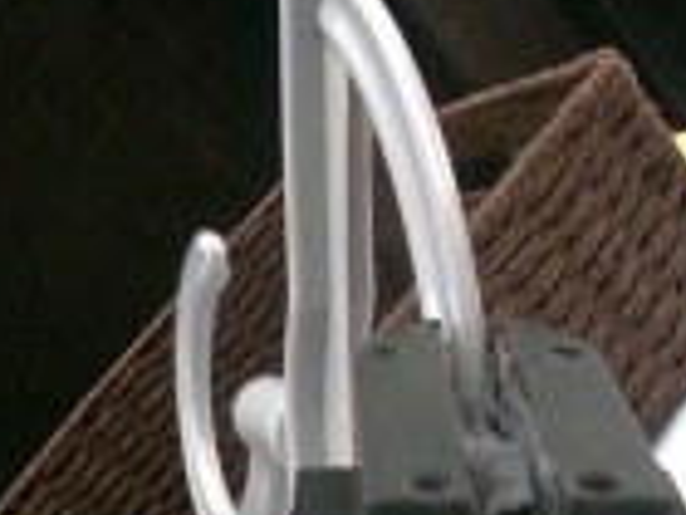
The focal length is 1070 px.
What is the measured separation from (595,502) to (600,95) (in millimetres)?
323

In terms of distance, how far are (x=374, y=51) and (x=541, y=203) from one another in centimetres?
25.0

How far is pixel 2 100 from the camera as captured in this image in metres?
1.20

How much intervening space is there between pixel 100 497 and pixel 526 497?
50.0 centimetres

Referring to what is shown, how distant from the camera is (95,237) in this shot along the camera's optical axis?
1257 millimetres

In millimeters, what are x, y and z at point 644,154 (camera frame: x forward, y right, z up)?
(396, 112, 38)

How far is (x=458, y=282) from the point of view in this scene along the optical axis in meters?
0.13

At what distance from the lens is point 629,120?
0.39 metres

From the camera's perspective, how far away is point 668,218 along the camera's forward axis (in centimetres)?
40.2

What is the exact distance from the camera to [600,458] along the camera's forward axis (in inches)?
3.32

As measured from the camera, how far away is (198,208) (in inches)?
51.77

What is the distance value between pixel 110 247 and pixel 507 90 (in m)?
0.89

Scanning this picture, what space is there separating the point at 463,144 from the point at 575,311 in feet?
0.45

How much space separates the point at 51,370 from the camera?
1.24 metres

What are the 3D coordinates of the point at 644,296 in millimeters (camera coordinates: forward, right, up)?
(394, 113, -15)

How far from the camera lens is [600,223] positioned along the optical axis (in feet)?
1.27

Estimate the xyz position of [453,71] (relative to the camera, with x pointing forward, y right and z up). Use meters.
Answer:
(1.522, 0.157, 0.259)
